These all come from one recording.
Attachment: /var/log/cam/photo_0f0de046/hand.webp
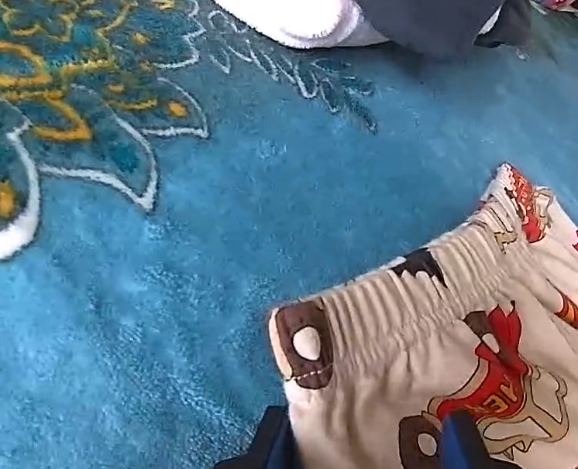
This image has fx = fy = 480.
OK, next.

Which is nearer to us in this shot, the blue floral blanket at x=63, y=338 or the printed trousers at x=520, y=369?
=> the blue floral blanket
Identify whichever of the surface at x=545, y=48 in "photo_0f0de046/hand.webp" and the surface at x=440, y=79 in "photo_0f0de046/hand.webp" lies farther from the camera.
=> the surface at x=545, y=48 in "photo_0f0de046/hand.webp"
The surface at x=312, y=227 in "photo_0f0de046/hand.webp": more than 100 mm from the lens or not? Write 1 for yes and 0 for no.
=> 1
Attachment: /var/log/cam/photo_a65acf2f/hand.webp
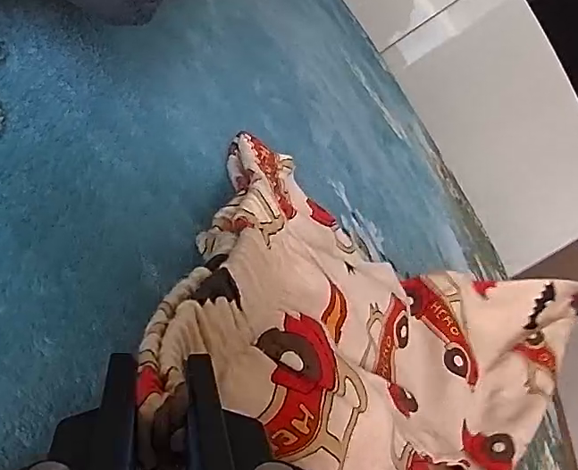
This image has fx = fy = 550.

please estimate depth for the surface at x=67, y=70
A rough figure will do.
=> around 184 mm
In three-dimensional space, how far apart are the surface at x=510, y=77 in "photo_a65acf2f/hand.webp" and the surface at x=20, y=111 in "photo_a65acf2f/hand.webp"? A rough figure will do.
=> around 1902 mm
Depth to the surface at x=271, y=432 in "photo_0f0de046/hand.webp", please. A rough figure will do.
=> around 99 mm
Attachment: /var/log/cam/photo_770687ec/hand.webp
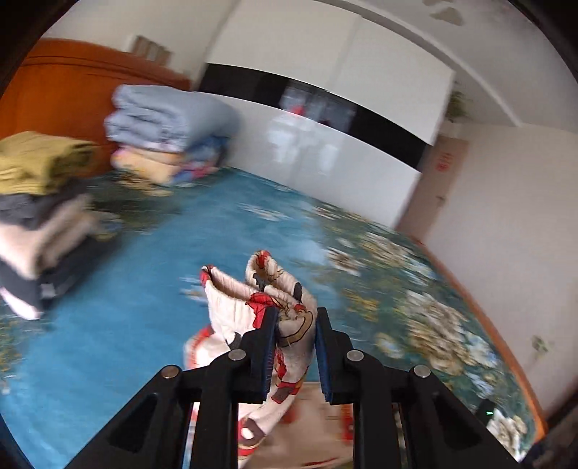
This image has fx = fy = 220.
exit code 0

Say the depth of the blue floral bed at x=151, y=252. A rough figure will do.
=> around 452 mm
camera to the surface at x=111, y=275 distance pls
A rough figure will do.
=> around 339 mm
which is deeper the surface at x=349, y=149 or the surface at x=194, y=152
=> the surface at x=349, y=149
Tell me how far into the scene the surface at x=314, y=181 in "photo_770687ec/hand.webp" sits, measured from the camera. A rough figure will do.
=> around 1748 mm
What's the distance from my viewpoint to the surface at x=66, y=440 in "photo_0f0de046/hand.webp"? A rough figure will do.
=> around 89 mm
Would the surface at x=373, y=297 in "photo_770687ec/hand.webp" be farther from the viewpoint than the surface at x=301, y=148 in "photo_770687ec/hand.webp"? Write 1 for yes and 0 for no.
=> 0
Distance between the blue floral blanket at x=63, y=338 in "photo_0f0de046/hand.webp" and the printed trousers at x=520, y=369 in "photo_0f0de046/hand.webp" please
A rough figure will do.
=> around 143 mm
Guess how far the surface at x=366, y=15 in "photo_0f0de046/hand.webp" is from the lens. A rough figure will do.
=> around 196 mm
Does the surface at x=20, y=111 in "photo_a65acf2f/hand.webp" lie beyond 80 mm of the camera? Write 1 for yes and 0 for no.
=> 1
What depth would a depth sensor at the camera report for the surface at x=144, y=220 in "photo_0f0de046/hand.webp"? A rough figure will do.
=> around 130 mm
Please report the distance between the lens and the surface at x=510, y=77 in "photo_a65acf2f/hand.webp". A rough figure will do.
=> around 1763 mm
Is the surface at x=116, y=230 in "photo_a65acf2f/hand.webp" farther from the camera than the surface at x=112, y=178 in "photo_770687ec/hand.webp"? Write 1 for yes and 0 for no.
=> 0
